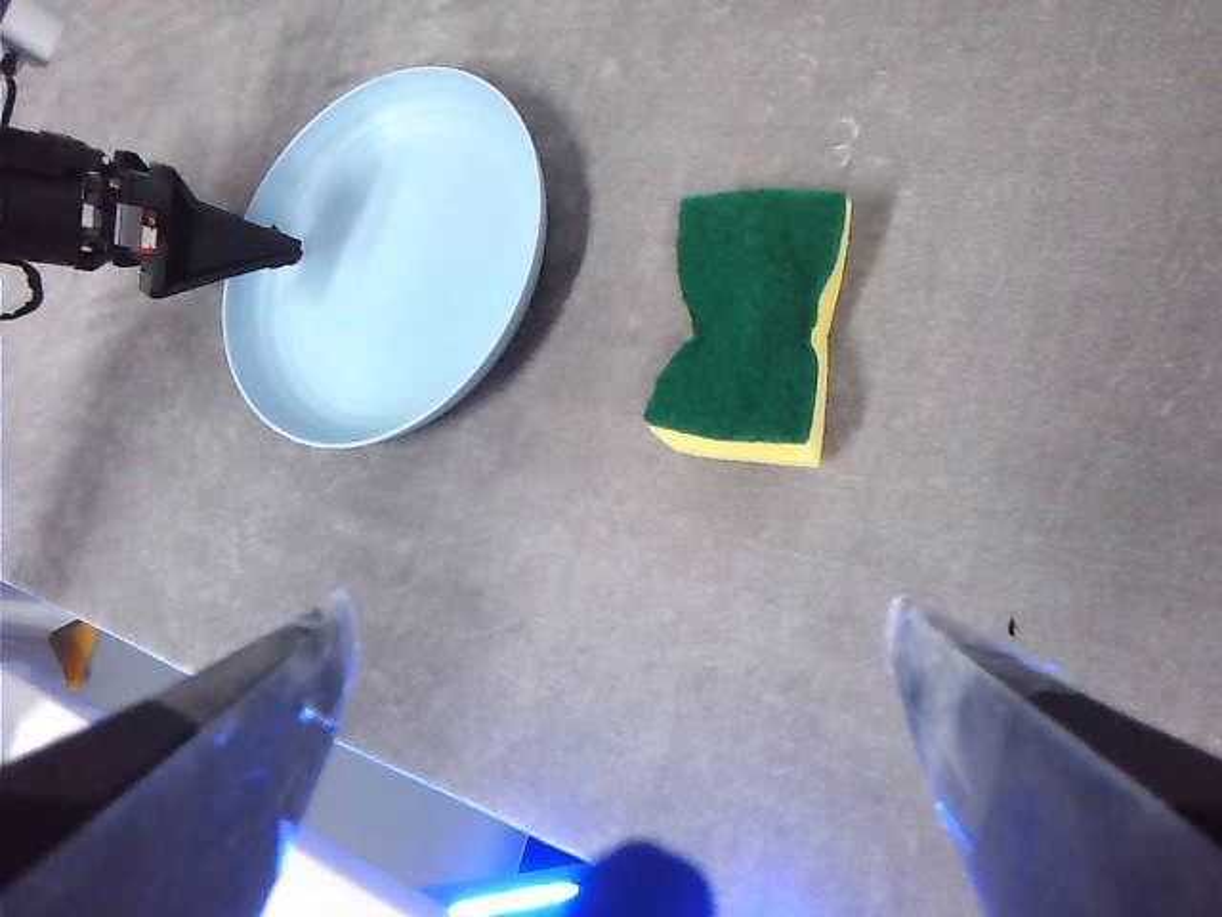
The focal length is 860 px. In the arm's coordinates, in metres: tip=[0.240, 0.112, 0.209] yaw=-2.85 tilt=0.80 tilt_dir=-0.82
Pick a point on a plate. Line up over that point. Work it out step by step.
Plate: at (384, 251)
Going straight down, the gripper lands at: (853, 698)
Gap right in the image ≈ -0.222 m
Gap up in the image ≈ 0.227 m
Image right, in the arm's axes = (cos(yaw), sin(yaw)) = (cos(-2.85), sin(-2.85)) = (-0.958, -0.287)
Image up, in the arm's axes = (-sin(yaw), cos(yaw)) = (0.287, -0.958)
Move = gap right · image right + gap up · image up = -0.222 · (-0.958, -0.287) + 0.227 · (0.287, -0.958) = (0.278, -0.154) m
Goal = tip + move = (0.240, 0.112) + (0.278, -0.154) = (0.518, -0.042) m
Length of the move = √(0.278² + (-0.154)²) = 0.318 m
Lined up before moving (within 0.02 m)? 0.318 ≥ 0.02, so no
